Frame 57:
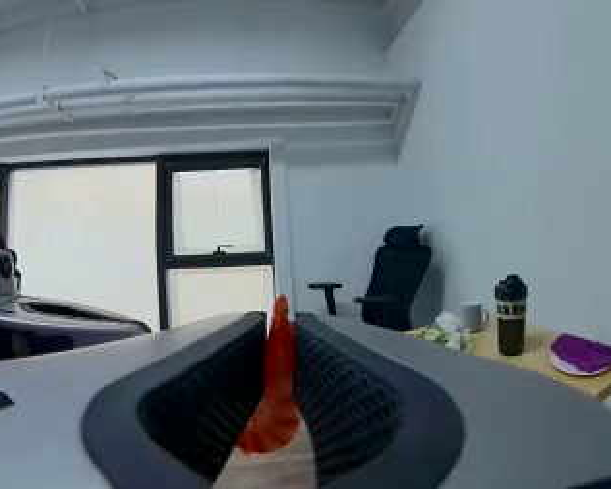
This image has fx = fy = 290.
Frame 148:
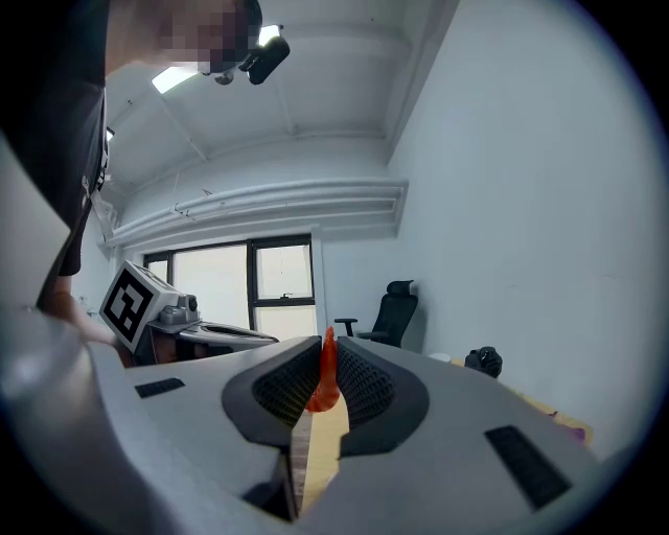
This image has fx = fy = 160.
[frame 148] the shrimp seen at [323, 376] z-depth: 0.3 feet
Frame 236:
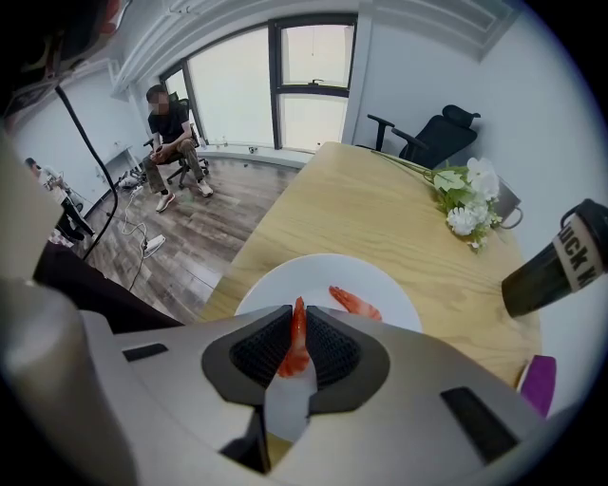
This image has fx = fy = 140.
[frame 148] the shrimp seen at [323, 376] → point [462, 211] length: 3.8 feet
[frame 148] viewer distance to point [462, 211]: 2.6 feet
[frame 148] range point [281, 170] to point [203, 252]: 5.9 feet
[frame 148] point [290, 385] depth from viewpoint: 0.2 feet
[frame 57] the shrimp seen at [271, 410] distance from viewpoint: 0.4 feet
